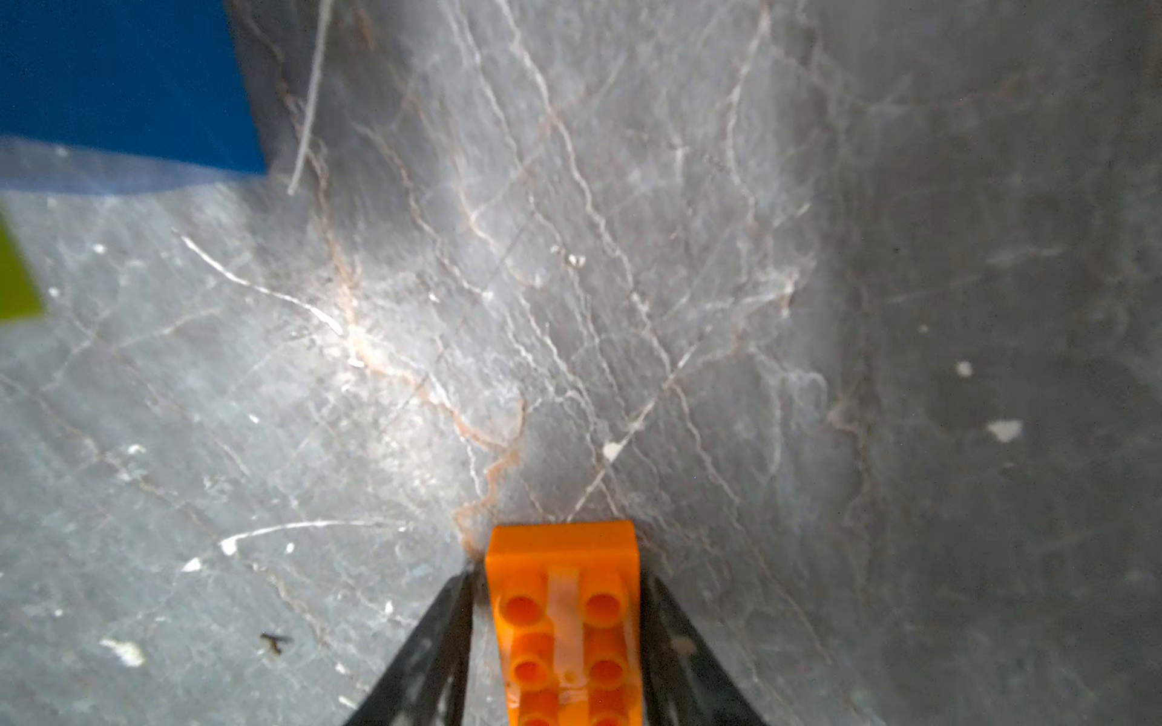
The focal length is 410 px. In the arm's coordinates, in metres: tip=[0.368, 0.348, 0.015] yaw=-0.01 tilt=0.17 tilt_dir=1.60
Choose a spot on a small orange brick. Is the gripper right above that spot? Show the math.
Small orange brick: at (567, 627)
Spot straight below the gripper: (562, 596)
Error right in the image ~ 0.001 m
Error up in the image ~ 0.001 m
Image right, in the arm's axes = (cos(yaw), sin(yaw)) = (cos(-0.01), sin(-0.01)) = (1.000, -0.010)
Image up, in the arm's axes = (-sin(yaw), cos(yaw)) = (0.010, 1.000)
Move = error right * image right + error up * image up = 0.001 * (1.000, -0.010) + 0.001 * (0.010, 1.000) = (0.001, 0.001) m
New position = tip + move = (0.368, 0.348) + (0.001, 0.001) = (0.369, 0.349) m
Distance to move = sqrt(0.001**2 + 0.001**2) = 0.001 m
Lined up (within 0.02 m)? 0.001 < 0.02, so yes
